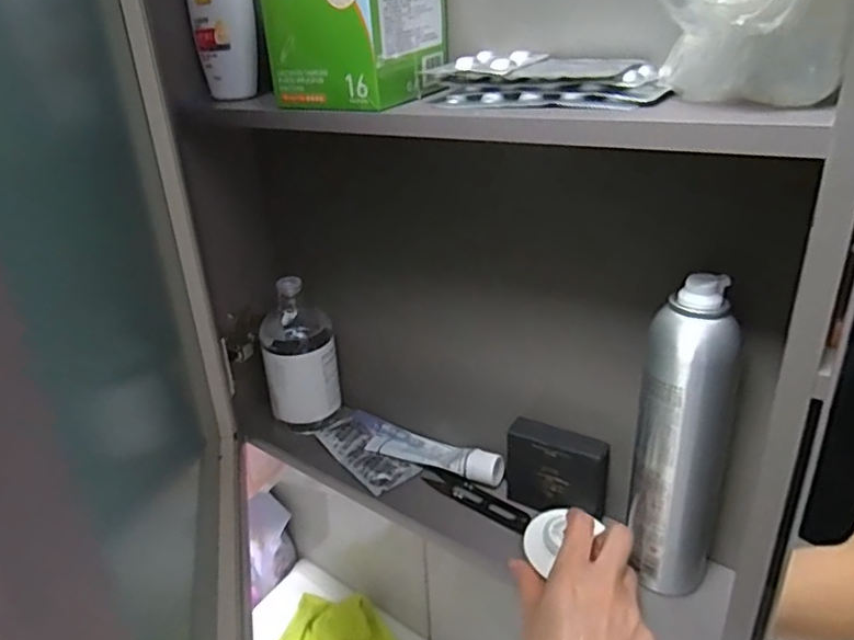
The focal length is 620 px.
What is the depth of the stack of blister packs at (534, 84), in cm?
37.8
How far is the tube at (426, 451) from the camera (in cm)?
59.4
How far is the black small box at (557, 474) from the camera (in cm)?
50.8
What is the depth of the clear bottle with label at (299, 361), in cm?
64.2
